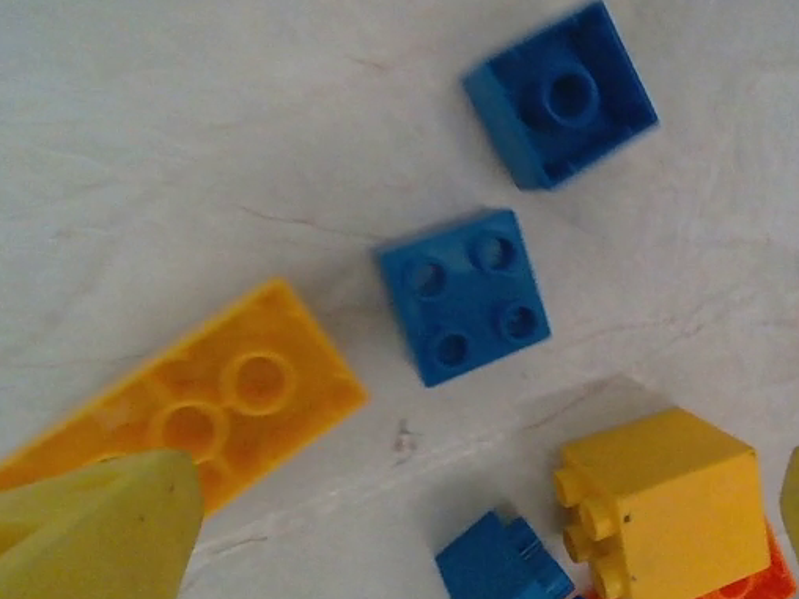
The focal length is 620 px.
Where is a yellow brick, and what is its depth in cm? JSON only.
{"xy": [661, 507], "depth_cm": 14.0}
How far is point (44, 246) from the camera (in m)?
0.128
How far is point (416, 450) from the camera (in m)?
0.155
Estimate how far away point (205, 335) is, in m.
0.121
